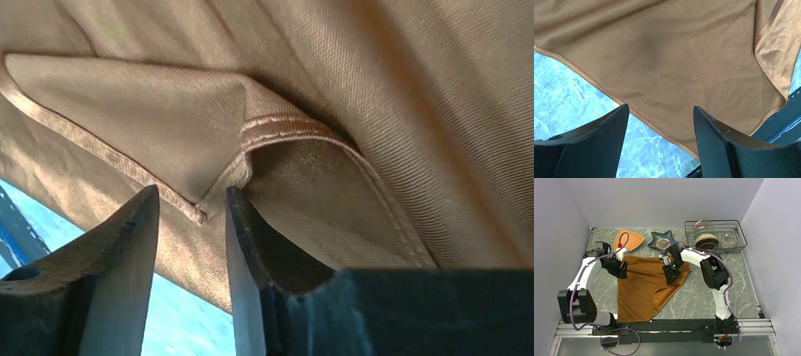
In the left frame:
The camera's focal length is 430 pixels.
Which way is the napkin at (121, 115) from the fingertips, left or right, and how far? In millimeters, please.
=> Left: 28 mm.
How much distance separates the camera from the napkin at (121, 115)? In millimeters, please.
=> 170 mm.
